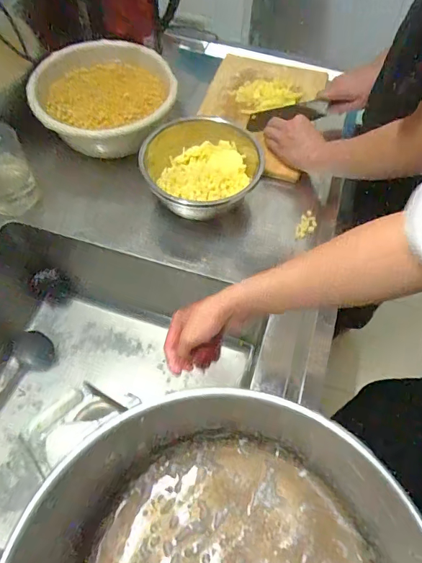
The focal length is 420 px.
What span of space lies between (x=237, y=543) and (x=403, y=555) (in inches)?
7.43

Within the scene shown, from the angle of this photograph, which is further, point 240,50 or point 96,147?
point 240,50

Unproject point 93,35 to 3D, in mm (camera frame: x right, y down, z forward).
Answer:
(-264, -555, 954)

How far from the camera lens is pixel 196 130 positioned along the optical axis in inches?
31.40

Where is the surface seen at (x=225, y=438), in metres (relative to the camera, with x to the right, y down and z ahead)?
(0.019, 0.210, 0.568)

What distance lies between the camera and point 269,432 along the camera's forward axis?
543mm

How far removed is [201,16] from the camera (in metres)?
1.15

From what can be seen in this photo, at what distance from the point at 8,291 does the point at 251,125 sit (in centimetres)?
60.3

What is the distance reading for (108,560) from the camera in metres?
0.51

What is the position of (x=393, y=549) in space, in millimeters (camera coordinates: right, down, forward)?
(195, 286, 452)

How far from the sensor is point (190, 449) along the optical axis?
56.6 cm

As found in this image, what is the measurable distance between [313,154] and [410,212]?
0.41m

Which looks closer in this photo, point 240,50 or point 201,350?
point 201,350

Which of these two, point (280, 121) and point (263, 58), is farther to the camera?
point (263, 58)

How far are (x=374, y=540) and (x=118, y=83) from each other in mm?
864

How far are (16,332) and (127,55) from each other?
2.018ft

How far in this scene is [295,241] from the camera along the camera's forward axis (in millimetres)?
778

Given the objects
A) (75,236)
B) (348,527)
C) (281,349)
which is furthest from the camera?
(75,236)

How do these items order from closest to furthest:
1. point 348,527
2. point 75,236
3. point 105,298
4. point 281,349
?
point 348,527
point 281,349
point 75,236
point 105,298

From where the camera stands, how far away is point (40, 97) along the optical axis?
804 mm

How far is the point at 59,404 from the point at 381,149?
56.6cm

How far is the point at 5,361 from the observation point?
0.87 m

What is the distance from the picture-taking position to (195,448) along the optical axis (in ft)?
1.86
